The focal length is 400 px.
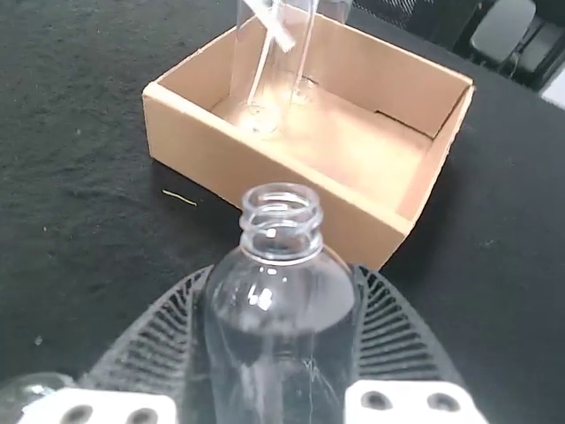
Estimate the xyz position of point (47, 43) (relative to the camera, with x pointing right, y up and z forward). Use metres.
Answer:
(-0.165, 0.117, 0.286)

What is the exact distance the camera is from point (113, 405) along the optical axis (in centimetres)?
8.8

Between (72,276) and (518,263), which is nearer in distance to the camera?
(72,276)

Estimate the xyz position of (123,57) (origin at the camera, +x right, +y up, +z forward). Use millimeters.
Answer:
(-112, 109, 291)

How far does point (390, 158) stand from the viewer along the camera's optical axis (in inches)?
10.88

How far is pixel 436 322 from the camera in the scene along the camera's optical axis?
213mm

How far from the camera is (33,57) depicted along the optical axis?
0.28m

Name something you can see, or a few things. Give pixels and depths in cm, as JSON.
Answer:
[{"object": "open-necked bottle", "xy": [280, 291], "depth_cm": 12.0}]

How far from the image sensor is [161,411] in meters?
0.09

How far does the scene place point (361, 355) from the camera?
0.345ft

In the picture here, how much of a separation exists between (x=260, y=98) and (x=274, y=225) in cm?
16.9

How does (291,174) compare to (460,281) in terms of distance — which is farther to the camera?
(460,281)

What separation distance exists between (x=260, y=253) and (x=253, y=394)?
0.04 metres

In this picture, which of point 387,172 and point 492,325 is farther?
point 387,172

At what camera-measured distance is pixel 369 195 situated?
0.830 ft

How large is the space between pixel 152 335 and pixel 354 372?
0.06m

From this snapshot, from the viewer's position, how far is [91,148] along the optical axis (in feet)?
0.78

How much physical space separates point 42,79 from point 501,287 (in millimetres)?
315
